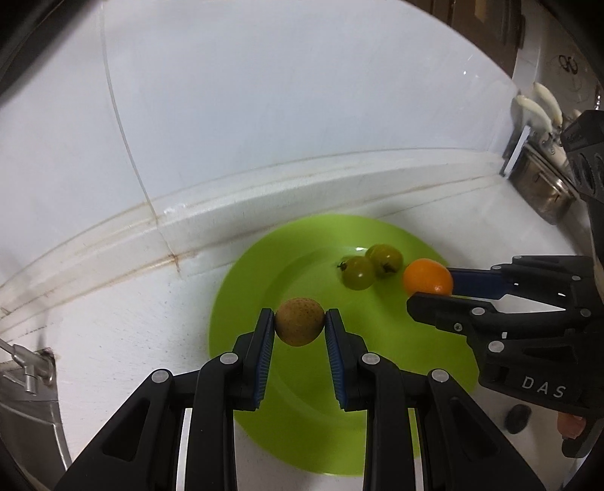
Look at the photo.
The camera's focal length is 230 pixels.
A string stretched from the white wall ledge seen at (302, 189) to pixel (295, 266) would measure seventy-seven millimetres.
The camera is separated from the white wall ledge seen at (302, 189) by two hundred seventeen millimetres.
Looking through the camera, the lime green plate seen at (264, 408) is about one hundred twenty millimetres away.
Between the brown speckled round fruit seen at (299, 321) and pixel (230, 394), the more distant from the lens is the brown speckled round fruit seen at (299, 321).
